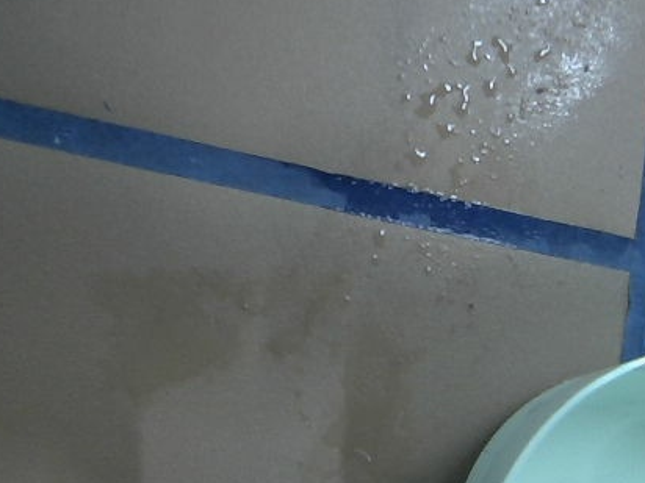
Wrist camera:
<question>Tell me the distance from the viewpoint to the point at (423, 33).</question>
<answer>I'd estimate 0.202 m.</answer>
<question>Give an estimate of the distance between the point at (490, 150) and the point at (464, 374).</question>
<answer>Estimated: 0.063 m.</answer>
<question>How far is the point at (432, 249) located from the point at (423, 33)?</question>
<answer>Estimated: 0.061 m.</answer>
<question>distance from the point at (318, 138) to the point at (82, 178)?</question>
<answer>approx 0.061 m</answer>
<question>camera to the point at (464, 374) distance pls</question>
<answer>Depth: 0.197 m.</answer>
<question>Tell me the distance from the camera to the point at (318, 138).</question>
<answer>It's about 0.196 m away.</answer>
